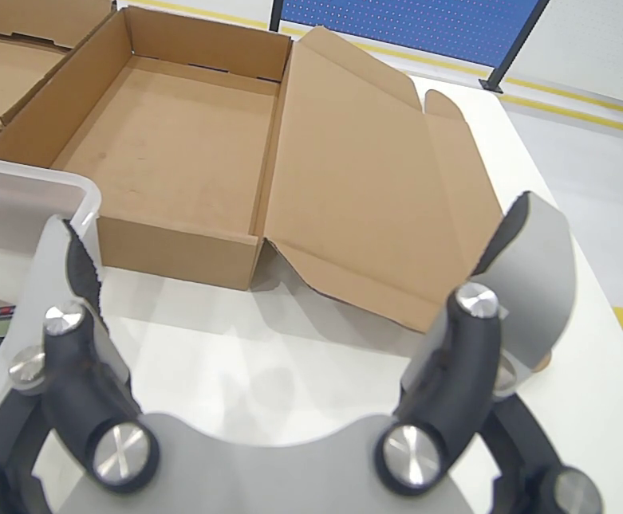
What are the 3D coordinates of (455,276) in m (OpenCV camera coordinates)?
(0.127, 0.016, 0.357)

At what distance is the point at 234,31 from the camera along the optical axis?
1.411 ft

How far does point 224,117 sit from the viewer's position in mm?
420

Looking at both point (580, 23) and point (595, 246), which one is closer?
point (595, 246)

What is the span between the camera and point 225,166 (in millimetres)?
375

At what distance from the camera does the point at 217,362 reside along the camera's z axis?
10.73 inches

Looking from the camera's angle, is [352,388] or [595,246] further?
[595,246]

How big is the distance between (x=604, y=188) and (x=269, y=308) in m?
2.24

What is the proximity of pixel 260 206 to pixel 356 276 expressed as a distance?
0.10 m

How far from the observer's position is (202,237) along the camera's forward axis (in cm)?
25.4

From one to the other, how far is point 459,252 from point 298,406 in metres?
0.21

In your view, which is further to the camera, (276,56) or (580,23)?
(580,23)

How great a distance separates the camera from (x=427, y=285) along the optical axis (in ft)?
1.08

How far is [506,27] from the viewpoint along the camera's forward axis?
2167mm

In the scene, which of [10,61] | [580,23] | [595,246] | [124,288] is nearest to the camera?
[124,288]

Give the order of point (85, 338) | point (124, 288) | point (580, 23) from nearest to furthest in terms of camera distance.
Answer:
point (85, 338)
point (124, 288)
point (580, 23)

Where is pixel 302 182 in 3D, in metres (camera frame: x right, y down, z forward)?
(-0.006, -0.059, 0.303)

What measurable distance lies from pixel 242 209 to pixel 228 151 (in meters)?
0.08

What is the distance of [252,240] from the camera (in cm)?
25.7

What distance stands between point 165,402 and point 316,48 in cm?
40.8

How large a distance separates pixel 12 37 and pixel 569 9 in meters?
2.73

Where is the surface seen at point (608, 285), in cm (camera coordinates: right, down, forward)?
(112.8, 10.7, 154.9)

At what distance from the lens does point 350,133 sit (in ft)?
1.25
